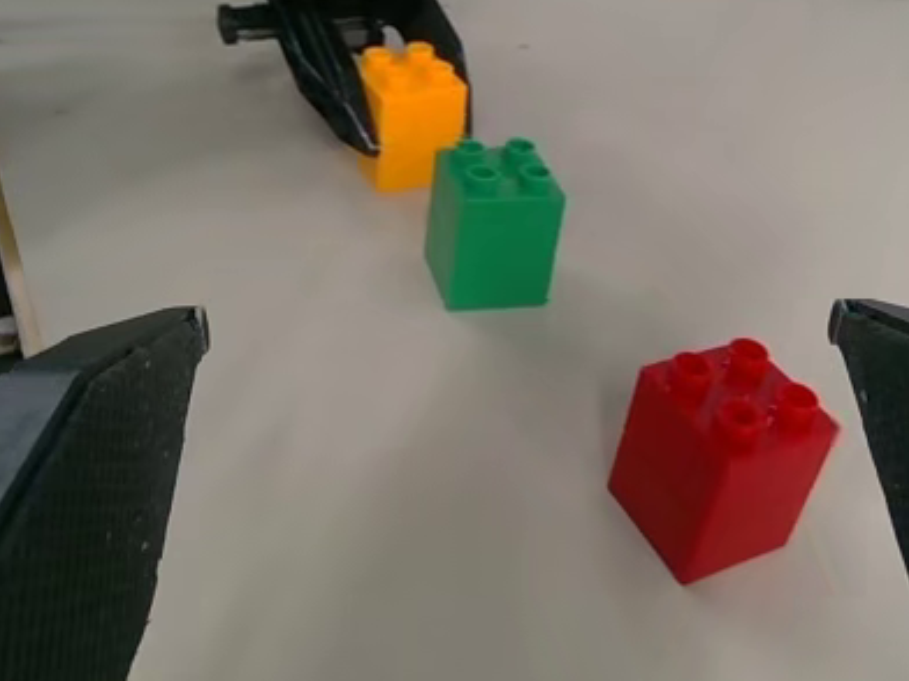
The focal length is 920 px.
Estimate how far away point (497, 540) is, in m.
0.20
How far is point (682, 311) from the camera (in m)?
0.29
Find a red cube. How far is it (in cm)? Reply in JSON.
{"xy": [722, 445], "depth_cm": 18.4}
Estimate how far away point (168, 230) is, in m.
0.29
